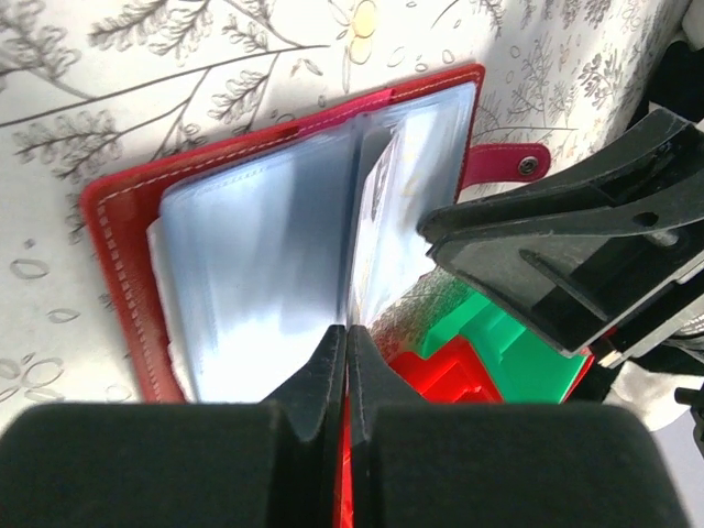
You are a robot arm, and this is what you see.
Which is more close to camera, point column 278, row 338 or point column 28, row 145?
Answer: Point column 28, row 145
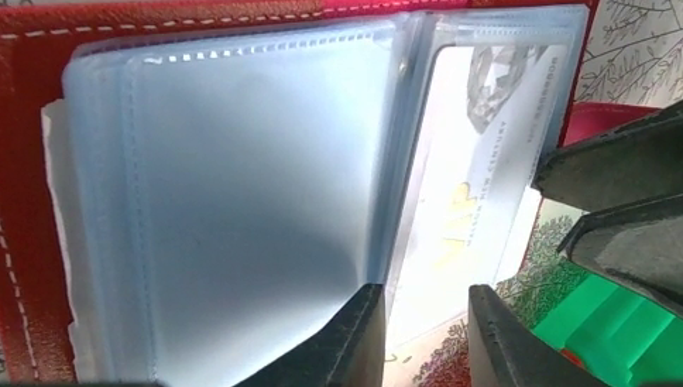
Which is more close to camera, point column 661, row 363 or point column 391, row 312?
Answer: Point column 391, row 312
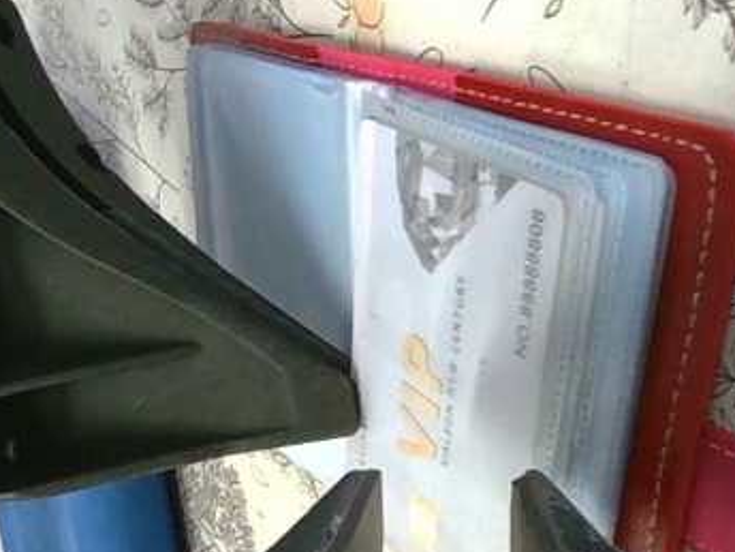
Which is more close to camera, point column 180, row 503 or point column 146, row 283?
Answer: Point column 146, row 283
